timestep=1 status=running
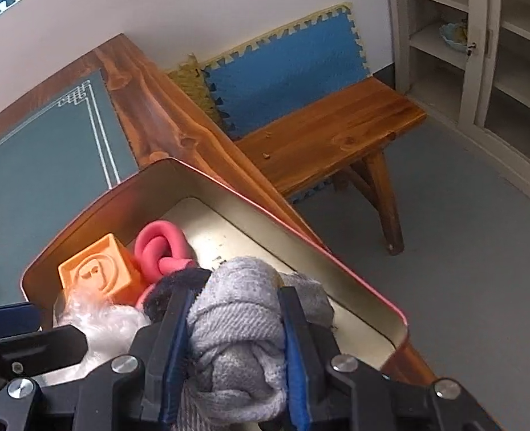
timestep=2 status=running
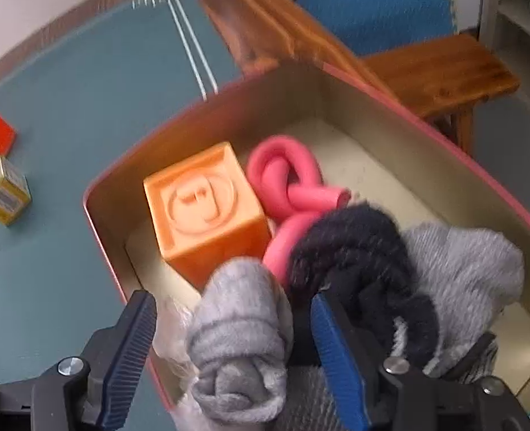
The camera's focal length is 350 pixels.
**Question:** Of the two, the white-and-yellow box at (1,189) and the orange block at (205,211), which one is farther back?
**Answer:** The white-and-yellow box is the more distant one.

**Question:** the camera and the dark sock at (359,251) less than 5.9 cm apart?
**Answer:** no

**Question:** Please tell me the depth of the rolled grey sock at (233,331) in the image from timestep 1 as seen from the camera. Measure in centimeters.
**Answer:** Depth: 9.7 cm.

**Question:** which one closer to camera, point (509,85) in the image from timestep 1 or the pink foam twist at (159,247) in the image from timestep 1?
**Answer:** The pink foam twist at (159,247) in the image from timestep 1, by the look of it.

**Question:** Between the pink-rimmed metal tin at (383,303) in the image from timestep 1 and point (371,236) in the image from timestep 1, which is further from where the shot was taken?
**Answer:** Point (371,236) in the image from timestep 1 is the farther one.

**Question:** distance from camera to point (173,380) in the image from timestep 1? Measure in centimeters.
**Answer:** I'd say 7.6 cm.

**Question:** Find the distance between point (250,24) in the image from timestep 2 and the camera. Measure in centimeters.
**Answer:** The camera is 36.5 cm from point (250,24) in the image from timestep 2.

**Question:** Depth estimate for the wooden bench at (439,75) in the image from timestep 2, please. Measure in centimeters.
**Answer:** 66.8 cm, roughly.

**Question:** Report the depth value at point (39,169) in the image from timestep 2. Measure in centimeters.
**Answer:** Somewhere near 32.4 cm.

